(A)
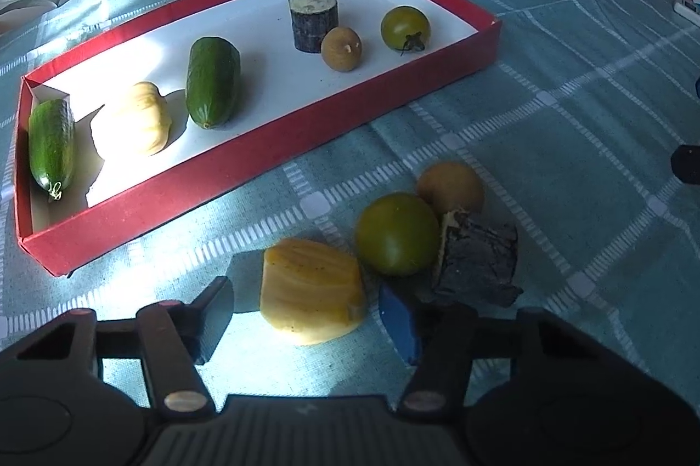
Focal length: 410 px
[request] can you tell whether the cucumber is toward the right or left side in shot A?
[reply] Left
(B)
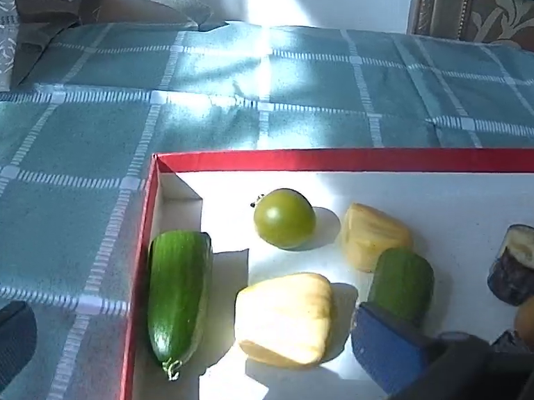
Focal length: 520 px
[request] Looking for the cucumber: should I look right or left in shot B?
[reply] Left
